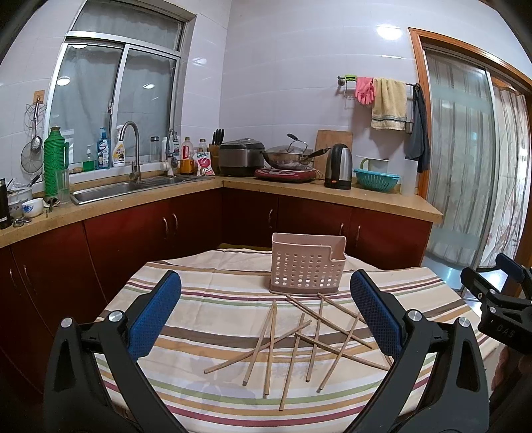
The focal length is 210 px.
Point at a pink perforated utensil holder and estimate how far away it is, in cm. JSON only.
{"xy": [306, 266], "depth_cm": 46.5}
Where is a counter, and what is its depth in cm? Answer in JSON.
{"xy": [332, 197], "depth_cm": 84.9}
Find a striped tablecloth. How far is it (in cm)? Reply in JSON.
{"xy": [206, 320], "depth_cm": 38.8}
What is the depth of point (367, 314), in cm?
8.6
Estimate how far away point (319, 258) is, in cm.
45.6
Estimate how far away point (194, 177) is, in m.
1.21
